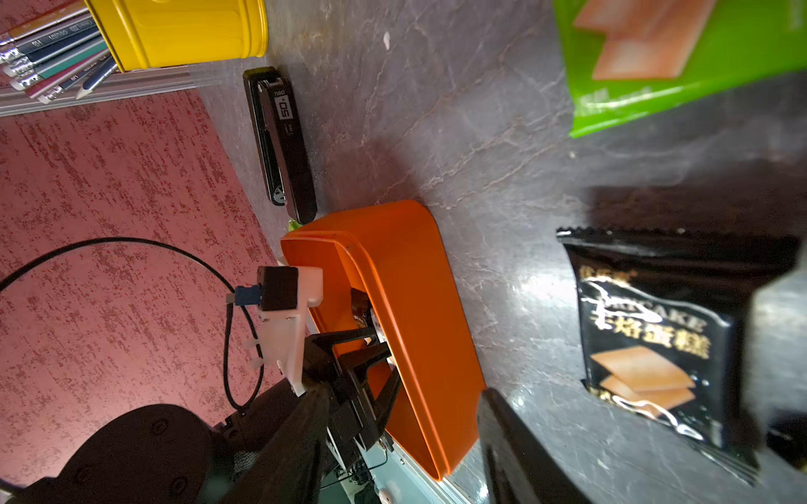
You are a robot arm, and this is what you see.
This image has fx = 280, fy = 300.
(1) So if I just push forward from here, do I pass within 40 millimeters of the black packet located at (x=665, y=287)? (Y/N)
Solution: N
(2) Is the green packet located at (x=729, y=48) inside 300 millimeters of the manipulator's finger tips? (Y/N)
Solution: Y
(3) In gripper-forward terms, how far away is the black packet located at (x=665, y=287) from the tips?
Solution: around 11 millimeters
